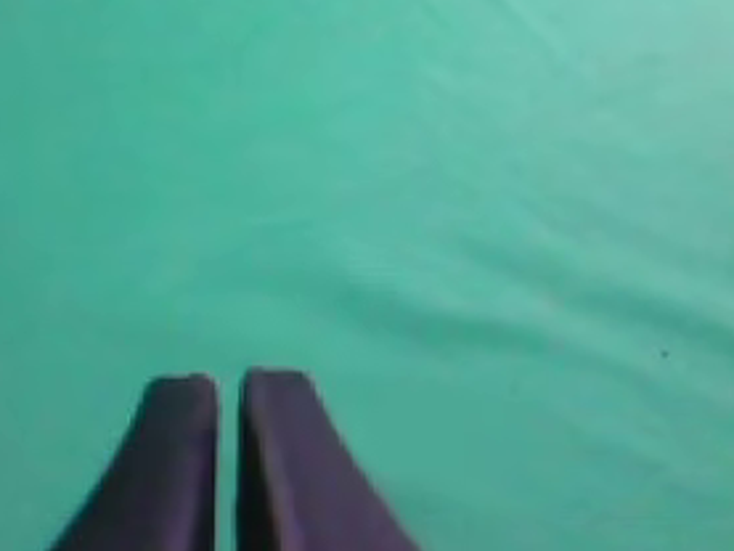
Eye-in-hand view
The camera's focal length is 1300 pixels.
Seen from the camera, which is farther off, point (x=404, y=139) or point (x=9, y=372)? point (x=404, y=139)
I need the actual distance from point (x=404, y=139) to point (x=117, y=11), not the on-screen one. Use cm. around 14.4cm
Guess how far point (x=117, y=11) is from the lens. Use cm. around 55.3cm
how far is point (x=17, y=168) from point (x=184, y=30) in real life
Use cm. around 9.9cm
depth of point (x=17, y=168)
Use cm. around 49.6cm
